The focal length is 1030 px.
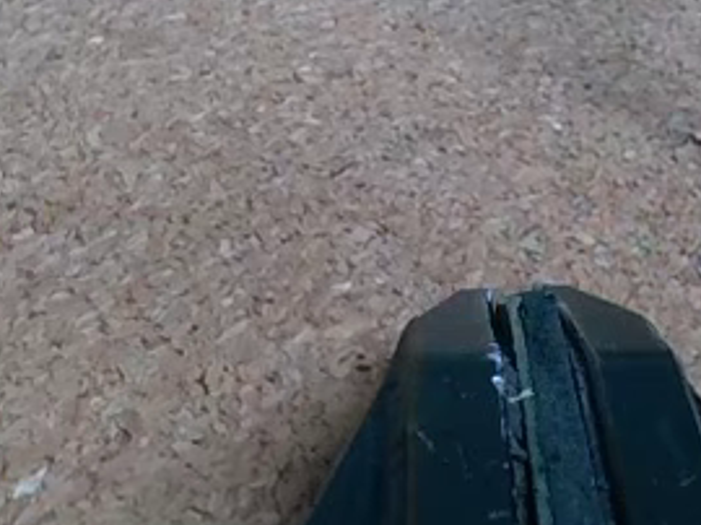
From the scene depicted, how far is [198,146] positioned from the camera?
5.31 inches

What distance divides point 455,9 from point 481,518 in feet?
0.36

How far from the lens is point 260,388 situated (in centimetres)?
10.9

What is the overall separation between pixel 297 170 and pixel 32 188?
0.03m

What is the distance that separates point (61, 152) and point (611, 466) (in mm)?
90

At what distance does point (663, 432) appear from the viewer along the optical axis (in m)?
0.07

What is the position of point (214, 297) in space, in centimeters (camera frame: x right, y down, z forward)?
(-1.5, 0.4, 11.7)

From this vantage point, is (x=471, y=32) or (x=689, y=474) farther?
(x=471, y=32)

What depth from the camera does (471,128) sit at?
0.14 m

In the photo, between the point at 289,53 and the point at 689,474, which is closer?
the point at 689,474

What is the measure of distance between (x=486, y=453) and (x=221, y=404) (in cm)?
4.4

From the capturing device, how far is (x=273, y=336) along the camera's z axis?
0.373 feet

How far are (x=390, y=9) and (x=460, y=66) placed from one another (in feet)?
0.06

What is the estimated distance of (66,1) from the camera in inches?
6.17

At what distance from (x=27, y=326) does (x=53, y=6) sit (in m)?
0.06

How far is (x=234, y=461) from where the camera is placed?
0.10 meters

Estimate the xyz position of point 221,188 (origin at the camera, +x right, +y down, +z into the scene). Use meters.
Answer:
(-0.016, -0.009, 0.130)

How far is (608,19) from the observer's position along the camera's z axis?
0.16m

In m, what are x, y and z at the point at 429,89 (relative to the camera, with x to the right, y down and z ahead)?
(0.011, -0.024, 0.144)

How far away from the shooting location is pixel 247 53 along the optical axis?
14.9 cm
